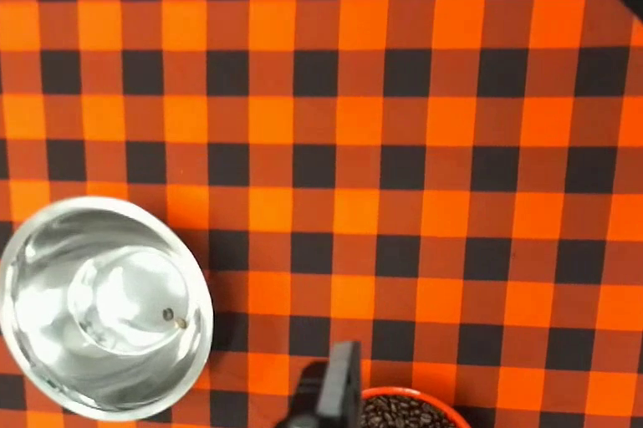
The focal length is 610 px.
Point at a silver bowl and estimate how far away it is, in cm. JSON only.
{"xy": [55, 328], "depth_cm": 57.8}
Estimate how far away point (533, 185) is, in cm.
53.5
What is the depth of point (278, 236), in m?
0.574
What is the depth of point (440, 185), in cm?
54.5
